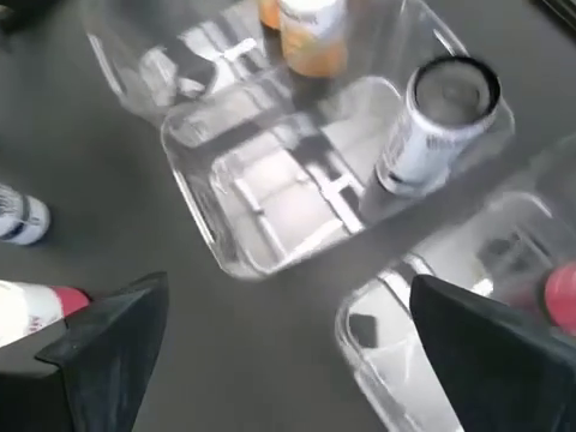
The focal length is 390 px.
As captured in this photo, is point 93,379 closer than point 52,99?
Yes

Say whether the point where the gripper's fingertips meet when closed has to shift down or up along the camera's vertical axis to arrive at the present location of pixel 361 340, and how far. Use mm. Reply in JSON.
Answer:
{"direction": "down", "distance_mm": 99}

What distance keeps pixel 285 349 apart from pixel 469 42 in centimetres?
38.8

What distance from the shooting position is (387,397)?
366mm

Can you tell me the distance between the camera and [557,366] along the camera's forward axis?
65 millimetres

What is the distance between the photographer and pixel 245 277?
1.319 ft

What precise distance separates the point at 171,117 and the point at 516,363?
44.5 centimetres

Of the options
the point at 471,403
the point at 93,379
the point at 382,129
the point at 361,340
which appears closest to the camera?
the point at 93,379

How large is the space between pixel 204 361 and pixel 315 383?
0.365 feet

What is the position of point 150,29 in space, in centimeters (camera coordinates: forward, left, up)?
(48.7, 17.7, 24.0)

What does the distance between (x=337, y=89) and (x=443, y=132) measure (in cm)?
20.1

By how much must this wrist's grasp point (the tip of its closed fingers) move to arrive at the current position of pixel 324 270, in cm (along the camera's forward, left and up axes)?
(28.8, -3.5, -3.6)

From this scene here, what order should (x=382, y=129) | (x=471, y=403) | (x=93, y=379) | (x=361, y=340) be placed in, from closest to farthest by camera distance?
(x=93, y=379) < (x=471, y=403) < (x=361, y=340) < (x=382, y=129)

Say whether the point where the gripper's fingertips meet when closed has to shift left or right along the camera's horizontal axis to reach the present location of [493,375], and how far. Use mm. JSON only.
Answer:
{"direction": "right", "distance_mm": 39}

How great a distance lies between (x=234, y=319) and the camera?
0.393 m

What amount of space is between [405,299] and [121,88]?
0.409 meters

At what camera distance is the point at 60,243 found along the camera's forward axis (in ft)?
1.406

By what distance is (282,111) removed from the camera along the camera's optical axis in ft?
1.457

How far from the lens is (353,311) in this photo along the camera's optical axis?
386mm

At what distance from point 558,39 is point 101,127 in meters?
0.526

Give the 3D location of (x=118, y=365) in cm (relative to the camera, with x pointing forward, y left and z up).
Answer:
(7.2, 3.3, -2.9)

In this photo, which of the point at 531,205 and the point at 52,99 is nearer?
the point at 531,205

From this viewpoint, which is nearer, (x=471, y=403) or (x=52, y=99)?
(x=471, y=403)

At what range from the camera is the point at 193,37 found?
47.8 centimetres

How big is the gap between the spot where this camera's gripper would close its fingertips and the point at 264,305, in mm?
295

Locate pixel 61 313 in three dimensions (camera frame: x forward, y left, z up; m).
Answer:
(0.342, 0.210, -0.091)

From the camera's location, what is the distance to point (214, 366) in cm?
38.4
